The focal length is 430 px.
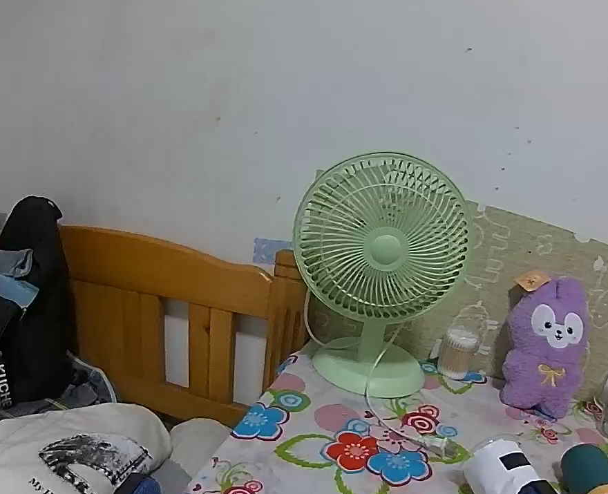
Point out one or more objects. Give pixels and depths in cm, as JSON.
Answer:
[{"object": "green fan", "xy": [381, 260], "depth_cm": 48.2}, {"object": "purple plush toy", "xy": [549, 347], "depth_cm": 54.7}, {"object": "cotton-swab jar", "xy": [457, 350], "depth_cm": 63.5}, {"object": "white shirt", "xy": [55, 488], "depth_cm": 36.2}, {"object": "white cup", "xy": [497, 472], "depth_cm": 32.5}, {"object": "teal cup", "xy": [597, 485], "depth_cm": 30.8}]

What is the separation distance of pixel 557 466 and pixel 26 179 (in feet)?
4.017

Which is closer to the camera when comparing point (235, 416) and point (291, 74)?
point (291, 74)

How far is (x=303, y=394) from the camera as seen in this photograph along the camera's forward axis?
0.535 metres

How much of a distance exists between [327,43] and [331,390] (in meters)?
0.567

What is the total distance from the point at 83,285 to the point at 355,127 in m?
0.637

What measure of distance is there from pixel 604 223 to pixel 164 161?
79.8cm

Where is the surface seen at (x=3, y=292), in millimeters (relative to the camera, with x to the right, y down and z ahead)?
(-648, 52, 749)

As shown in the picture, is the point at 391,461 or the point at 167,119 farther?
the point at 167,119

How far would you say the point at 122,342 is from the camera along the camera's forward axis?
0.842m

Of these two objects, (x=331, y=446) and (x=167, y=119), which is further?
(x=167, y=119)

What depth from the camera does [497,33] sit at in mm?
597

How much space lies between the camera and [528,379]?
21.72 inches

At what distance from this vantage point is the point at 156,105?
0.781 m

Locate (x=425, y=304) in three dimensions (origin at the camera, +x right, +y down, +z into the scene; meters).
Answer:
(0.153, 0.069, 0.518)

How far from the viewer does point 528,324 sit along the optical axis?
0.578m

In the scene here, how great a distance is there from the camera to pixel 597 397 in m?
0.599

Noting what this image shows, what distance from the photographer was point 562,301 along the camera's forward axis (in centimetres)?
57.8
